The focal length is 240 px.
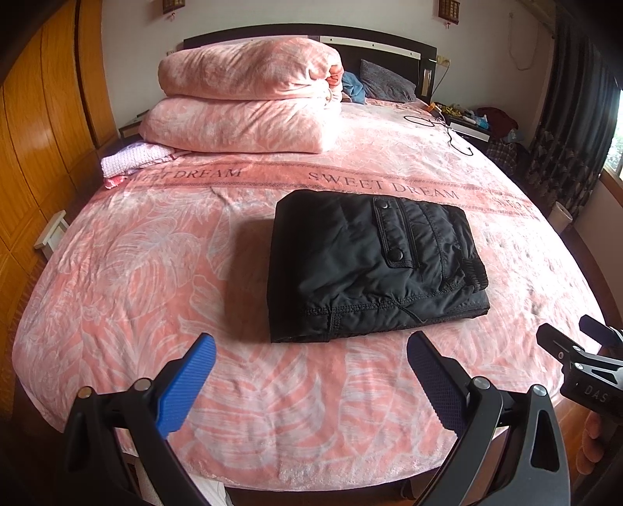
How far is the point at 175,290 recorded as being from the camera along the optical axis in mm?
334

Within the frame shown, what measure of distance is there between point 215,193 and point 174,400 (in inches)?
20.21

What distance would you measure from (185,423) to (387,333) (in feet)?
0.959

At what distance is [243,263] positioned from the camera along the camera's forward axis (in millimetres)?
373

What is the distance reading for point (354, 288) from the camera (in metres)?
0.269

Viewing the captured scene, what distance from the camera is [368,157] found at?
0.653m

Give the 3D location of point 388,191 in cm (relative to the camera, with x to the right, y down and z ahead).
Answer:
(18.4, -17.4, 53.2)

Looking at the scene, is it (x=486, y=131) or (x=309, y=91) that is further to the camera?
(x=486, y=131)

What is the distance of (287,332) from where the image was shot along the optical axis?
0.848 feet

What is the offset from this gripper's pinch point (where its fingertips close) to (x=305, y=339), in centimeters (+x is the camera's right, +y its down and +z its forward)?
(-0.6, 5.6, 15.0)

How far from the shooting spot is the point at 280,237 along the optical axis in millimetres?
331

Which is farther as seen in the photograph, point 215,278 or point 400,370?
point 215,278

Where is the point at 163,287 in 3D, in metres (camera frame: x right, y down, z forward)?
(-0.240, 0.038, 0.334)

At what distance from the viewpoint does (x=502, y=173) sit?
2.530 ft

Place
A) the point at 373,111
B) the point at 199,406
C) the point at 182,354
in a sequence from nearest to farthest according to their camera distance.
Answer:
the point at 199,406
the point at 182,354
the point at 373,111

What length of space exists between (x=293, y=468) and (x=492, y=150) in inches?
95.65

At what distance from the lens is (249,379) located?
0.262 meters

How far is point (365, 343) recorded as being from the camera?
0.985ft

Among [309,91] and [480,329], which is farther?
[309,91]

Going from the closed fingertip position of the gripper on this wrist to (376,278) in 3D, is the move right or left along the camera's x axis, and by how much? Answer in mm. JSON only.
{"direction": "right", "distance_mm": 78}

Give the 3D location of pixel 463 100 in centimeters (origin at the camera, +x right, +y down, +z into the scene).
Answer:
(135.6, -146.1, 141.9)

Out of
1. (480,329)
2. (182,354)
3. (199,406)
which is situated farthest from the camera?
(480,329)

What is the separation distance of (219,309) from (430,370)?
0.969 ft

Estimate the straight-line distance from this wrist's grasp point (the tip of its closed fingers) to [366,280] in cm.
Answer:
15.9

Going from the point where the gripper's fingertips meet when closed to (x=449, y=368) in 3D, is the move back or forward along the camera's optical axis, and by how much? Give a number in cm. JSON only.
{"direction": "back", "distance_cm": 5.2}

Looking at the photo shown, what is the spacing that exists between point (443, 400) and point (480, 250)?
1.579ft

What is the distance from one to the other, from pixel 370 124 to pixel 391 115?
0.337m
